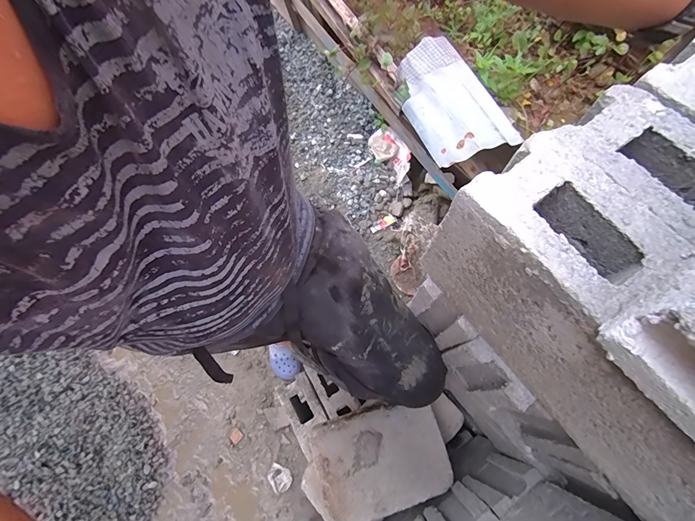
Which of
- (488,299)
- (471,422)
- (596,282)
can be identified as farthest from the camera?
(471,422)

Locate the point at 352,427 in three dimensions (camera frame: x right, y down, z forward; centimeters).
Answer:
(1.0, 36.2, 70.4)

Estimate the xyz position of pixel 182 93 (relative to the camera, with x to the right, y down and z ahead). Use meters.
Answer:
(-0.092, -0.093, 0.180)

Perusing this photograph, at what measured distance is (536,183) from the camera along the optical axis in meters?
0.260

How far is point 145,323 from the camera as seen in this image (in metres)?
0.319

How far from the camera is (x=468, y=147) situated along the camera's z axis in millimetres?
905

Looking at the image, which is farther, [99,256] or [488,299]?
[488,299]

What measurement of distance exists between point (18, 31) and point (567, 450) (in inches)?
23.00

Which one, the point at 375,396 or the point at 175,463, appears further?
the point at 175,463

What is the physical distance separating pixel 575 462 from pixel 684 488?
0.547 feet

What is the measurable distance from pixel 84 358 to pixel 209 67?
1.580m

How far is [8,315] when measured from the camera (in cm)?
18.8

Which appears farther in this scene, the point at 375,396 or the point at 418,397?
the point at 375,396

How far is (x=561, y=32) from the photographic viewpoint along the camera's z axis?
137.0cm

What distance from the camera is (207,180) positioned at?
0.230m

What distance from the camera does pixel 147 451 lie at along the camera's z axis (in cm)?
121.3

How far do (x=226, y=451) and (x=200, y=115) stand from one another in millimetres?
1382

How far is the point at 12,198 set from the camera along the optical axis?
0.153 metres

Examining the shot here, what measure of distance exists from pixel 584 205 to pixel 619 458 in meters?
0.239

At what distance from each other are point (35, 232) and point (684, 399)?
1.193 feet

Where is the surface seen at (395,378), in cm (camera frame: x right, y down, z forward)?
(7.6, 18.9, 51.9)

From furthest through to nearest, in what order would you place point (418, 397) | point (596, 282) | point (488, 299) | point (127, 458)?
point (127, 458), point (418, 397), point (488, 299), point (596, 282)

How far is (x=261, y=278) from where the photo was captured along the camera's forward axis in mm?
362
